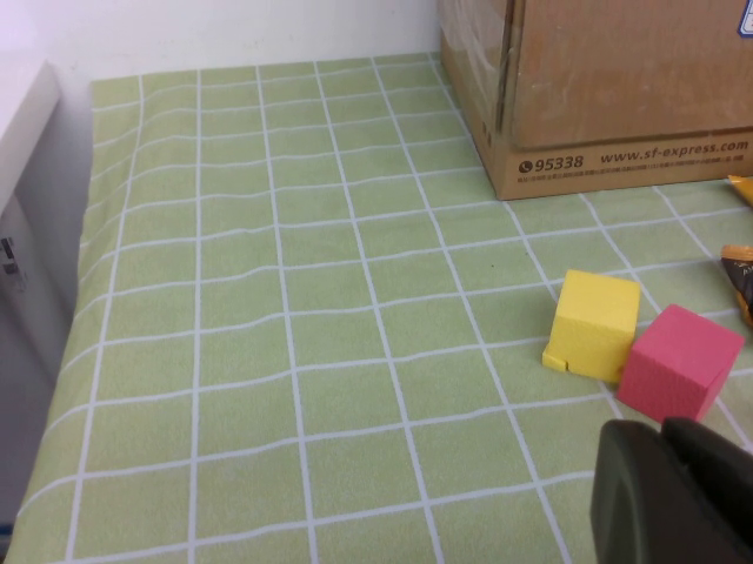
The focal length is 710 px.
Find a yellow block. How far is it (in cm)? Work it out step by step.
Position in the image: (590, 346)
Opposite edges: (581, 374), (605, 276)
Span in pixels = √((605 − 581)² + (374 − 276)²) = 101 px
Actual span ≈ 5.1 cm
Depth = focal length × actual span ÷ span in pixels = 710 × 5.1 ÷ 101 = 35.9 cm
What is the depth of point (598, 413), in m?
0.35
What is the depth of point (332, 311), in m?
0.40
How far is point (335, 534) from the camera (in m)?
0.30
